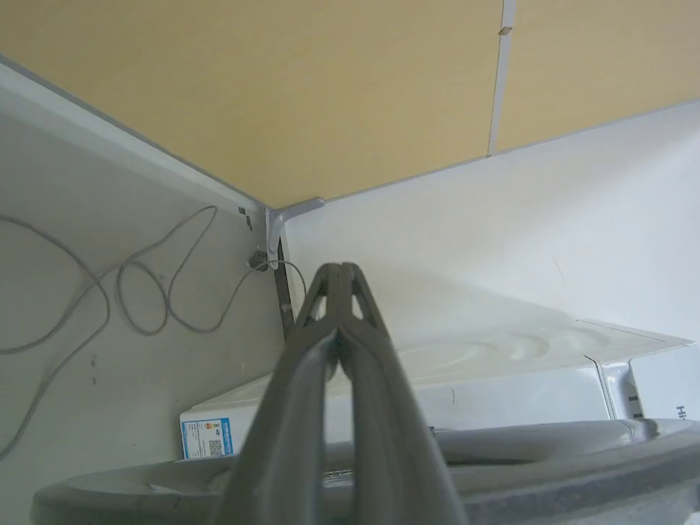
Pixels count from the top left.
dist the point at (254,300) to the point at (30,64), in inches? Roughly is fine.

Roughly 29 inches.

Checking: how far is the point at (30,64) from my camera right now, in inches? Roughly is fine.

Roughly 19 inches.

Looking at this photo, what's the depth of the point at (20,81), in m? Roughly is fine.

Roughly 0.55 metres.

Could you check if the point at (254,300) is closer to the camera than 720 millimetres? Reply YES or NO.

NO.

